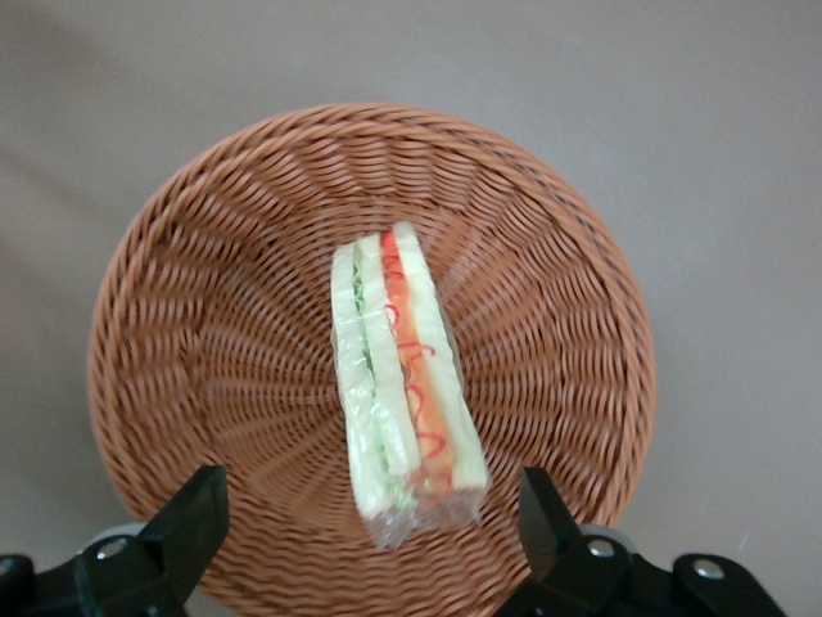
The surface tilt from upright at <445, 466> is 53 degrees.
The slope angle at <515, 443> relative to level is 1 degree.
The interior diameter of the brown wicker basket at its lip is 26.5 cm.
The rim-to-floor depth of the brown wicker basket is 4.0 cm.
